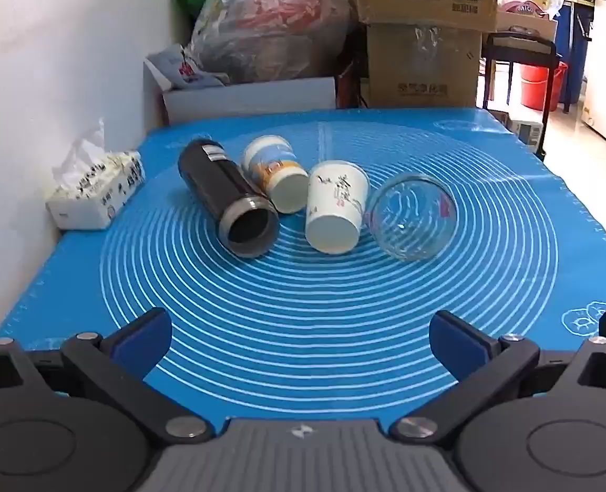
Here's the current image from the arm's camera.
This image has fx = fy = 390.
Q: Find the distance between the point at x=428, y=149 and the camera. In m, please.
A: 0.567 metres from the camera.
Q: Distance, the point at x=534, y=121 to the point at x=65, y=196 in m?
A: Approximately 0.954 metres.
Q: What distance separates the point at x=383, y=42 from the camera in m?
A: Estimated at 0.701 metres.
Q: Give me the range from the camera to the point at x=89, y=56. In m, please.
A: 0.501 metres, roughly.
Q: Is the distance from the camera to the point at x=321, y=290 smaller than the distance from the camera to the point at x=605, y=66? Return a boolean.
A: True
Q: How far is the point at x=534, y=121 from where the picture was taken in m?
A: Roughly 0.783 metres.
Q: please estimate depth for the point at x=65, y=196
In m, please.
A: It's 0.432 metres away.
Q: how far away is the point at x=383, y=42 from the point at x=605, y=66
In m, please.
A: It's about 1.795 metres.
